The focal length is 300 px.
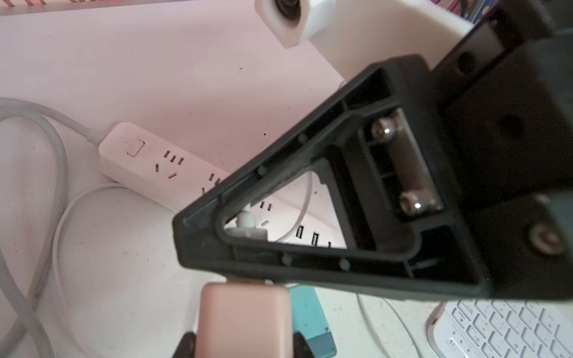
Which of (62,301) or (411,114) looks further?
(62,301)

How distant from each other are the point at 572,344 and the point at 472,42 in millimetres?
374

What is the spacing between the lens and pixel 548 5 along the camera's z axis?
8.4 cm

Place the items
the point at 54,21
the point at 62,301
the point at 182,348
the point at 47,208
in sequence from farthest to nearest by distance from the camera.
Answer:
1. the point at 54,21
2. the point at 47,208
3. the point at 62,301
4. the point at 182,348

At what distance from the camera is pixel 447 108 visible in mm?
98

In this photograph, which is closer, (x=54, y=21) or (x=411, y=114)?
(x=411, y=114)

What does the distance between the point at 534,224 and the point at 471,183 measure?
0.057 feet

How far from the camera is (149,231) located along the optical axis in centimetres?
22.5

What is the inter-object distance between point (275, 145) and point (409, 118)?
0.039 metres

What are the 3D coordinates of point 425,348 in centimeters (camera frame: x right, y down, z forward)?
(11.4, 13.5, 27.4)

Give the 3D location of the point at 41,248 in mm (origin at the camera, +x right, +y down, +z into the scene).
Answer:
(-176, 47, 187)

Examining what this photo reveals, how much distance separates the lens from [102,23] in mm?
310

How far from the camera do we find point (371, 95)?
0.333ft

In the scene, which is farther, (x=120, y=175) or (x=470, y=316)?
(x=470, y=316)

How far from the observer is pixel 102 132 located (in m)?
0.247

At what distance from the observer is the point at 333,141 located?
0.104m

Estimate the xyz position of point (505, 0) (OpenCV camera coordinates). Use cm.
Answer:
(5.6, -4.3, 8.8)

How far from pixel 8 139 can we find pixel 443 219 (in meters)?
0.301

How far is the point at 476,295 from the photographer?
8.3 centimetres

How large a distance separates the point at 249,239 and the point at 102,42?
324mm

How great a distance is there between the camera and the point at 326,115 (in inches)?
3.84

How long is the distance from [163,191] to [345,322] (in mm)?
179

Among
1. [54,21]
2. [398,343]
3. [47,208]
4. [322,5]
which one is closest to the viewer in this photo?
[322,5]
